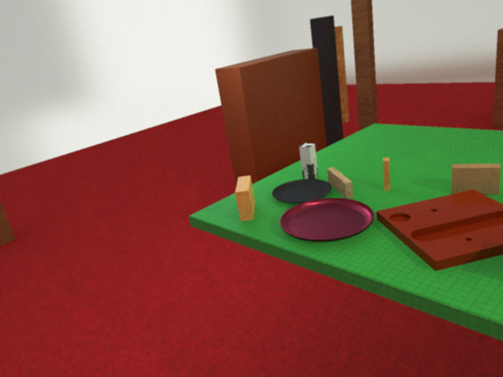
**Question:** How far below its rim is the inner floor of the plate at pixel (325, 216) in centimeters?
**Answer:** 1.2

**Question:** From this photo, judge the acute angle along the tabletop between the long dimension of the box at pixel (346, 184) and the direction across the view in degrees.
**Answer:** 80

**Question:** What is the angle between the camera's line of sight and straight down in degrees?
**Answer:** 69

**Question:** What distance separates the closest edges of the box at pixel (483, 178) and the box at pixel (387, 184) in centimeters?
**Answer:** 13.0

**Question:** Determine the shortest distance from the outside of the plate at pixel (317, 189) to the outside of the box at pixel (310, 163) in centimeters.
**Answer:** 1.6

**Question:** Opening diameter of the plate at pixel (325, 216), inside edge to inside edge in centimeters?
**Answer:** 18.9

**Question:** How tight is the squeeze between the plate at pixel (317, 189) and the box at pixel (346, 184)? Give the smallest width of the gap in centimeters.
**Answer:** 1.0

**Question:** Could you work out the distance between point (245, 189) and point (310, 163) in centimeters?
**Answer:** 25.1

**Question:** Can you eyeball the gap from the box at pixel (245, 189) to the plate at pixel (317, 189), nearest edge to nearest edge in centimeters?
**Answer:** 4.5

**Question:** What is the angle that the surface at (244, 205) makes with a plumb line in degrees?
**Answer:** 0

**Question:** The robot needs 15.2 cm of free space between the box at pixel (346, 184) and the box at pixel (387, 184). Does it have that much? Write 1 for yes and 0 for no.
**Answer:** 0

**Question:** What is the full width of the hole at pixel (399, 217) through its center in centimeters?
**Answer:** 3.9

